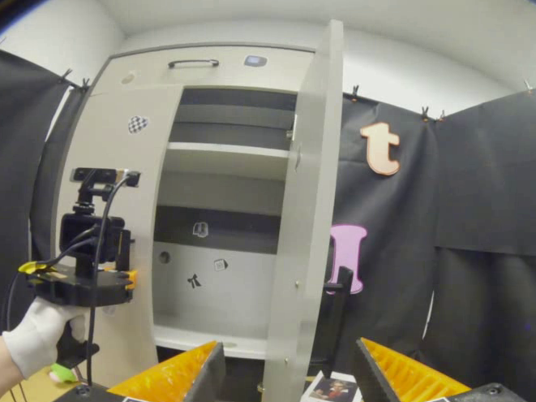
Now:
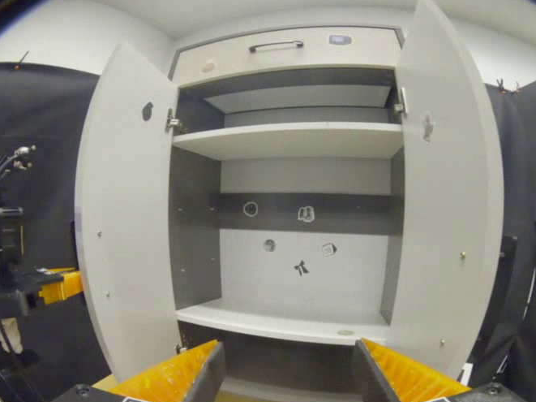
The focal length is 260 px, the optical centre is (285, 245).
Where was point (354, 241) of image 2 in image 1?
[245, 258]
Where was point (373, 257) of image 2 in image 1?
[261, 275]
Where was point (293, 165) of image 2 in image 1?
[192, 180]
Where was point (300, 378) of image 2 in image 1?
hidden
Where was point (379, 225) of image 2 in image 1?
[268, 244]
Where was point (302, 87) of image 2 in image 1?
[211, 105]
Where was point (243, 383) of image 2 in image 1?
hidden
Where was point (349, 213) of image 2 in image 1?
[240, 230]
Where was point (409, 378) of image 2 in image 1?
on the gripper
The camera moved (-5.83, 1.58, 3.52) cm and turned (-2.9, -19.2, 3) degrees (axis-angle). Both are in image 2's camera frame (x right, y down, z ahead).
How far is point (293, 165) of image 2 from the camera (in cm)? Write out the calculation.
Same point in image 1: (192, 180)
Lens distortion: too large to triangulate
Depth by eye ≈ 70.7 cm
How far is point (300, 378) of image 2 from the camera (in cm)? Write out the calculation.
Same point in image 1: hidden, so can't triangulate
Depth by eye ≈ 64.3 cm
